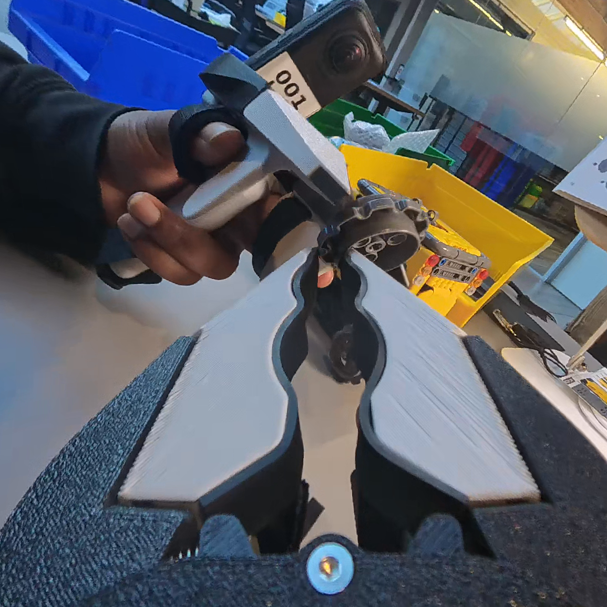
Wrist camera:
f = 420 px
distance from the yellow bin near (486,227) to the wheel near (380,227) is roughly five hundred forty-five millimetres
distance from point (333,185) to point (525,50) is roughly five thousand seven hundred eighty-seven millimetres
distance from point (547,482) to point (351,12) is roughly two hundred forty-three millimetres
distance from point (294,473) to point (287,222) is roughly one hundred fifty-eight millimetres
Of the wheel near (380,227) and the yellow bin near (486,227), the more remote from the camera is the yellow bin.
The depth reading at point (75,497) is sixty-seven millimetres.
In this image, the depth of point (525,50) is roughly four thousand five hundred seven millimetres.
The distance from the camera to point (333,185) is one hundred twenty-nine millimetres.
